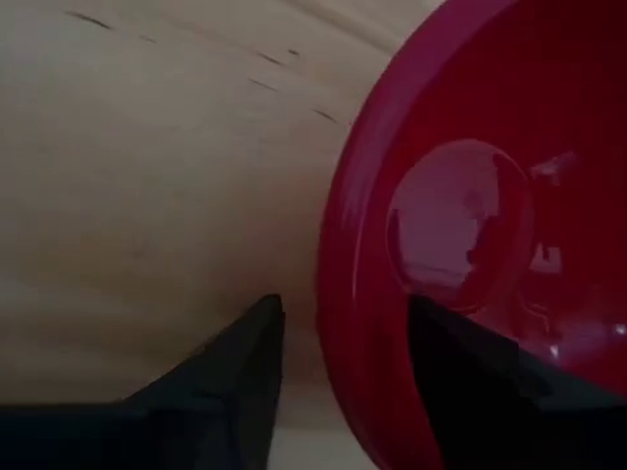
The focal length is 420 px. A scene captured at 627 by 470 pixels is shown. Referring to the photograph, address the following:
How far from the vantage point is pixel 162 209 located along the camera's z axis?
107mm

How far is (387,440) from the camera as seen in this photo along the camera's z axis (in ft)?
0.288

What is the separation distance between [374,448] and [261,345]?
0.034m

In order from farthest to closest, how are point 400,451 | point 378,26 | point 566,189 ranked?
1. point 378,26
2. point 566,189
3. point 400,451

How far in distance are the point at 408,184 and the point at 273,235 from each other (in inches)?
1.57

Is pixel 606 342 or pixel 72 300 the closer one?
pixel 72 300

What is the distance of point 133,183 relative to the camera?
0.104 meters

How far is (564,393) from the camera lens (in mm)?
58

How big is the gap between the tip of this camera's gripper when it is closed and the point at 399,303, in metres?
0.013

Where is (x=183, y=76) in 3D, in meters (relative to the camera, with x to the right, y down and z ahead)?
(-0.034, -0.042, 0.111)

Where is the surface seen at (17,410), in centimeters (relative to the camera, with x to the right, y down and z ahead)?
(-2.4, 1.4, 3.4)

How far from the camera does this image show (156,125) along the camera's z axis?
107 mm

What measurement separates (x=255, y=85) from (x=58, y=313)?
0.255 ft

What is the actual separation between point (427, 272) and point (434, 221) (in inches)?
0.52

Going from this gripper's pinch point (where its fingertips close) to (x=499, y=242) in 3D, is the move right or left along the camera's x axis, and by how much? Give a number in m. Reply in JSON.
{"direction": "right", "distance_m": 0.042}

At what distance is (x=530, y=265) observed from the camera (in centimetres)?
12.2

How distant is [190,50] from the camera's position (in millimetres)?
113

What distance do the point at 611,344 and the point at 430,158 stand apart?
0.077 metres

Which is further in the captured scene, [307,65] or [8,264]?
[307,65]

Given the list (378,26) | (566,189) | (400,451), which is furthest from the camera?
(378,26)

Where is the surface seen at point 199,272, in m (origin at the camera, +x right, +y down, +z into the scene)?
(-0.030, 0.010, 0.110)

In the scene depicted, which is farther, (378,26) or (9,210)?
(378,26)

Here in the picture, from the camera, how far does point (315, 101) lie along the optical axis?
129mm

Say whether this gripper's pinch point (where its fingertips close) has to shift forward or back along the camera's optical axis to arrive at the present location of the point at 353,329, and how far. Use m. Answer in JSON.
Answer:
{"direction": "back", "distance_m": 0.026}

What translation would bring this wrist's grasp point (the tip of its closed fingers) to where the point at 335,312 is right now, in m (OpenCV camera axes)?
(-0.006, -0.005, -0.027)

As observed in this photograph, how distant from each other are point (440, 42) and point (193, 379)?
0.243 feet

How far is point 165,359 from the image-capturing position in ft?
0.343
